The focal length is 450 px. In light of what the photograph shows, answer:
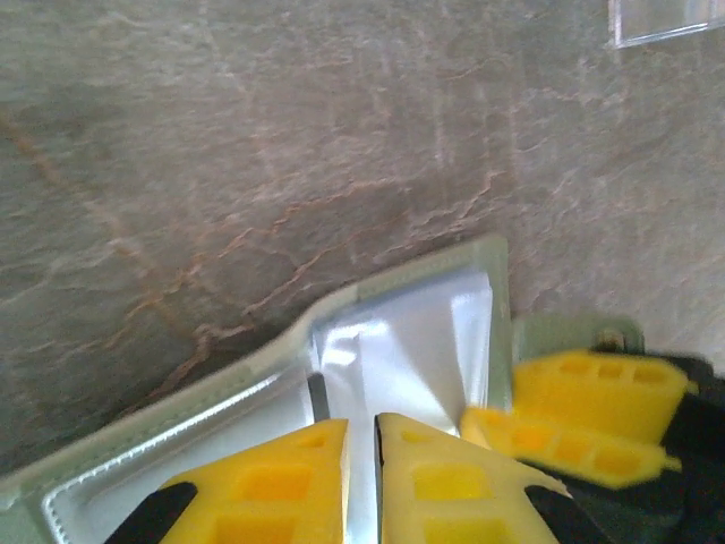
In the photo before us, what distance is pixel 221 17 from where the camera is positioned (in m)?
0.096

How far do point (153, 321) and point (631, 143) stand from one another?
21.2 centimetres

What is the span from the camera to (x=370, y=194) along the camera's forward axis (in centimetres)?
12.8

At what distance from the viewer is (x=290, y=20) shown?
10.5 cm

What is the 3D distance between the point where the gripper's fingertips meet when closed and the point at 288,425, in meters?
0.036

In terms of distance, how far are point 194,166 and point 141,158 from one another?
1.1cm

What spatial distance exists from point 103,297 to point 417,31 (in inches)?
4.21

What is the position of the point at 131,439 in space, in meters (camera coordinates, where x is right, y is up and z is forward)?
(-0.052, -0.038, 0.102)

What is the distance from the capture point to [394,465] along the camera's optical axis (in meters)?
0.069

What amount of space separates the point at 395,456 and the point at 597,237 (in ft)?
0.570

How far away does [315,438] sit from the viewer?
0.080 meters

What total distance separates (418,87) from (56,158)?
94 millimetres

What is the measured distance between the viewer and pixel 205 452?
11.3 cm

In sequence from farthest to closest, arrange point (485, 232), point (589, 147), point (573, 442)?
point (589, 147), point (485, 232), point (573, 442)

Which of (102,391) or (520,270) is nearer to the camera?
(102,391)

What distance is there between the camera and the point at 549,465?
126mm

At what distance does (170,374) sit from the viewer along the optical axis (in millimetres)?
107

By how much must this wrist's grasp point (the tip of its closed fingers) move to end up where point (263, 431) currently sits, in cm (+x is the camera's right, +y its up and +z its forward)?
(-2.6, -0.8, 2.6)

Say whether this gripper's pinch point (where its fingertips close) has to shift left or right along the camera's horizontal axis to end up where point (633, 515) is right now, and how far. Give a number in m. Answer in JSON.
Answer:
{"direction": "right", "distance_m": 0.064}

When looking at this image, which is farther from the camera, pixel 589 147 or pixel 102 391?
pixel 589 147

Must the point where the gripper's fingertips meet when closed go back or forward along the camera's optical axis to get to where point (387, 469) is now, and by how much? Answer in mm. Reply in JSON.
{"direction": "back", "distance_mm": 24}

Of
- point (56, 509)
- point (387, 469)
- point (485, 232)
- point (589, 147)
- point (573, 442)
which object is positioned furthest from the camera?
point (589, 147)

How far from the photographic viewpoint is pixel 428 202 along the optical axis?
14.1 centimetres

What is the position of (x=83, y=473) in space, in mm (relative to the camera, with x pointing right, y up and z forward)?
(-61, -44, 98)

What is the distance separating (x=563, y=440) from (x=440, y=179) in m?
0.088

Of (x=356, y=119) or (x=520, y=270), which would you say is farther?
(x=520, y=270)

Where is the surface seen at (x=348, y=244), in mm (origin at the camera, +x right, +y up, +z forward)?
(-2, 8, 128)
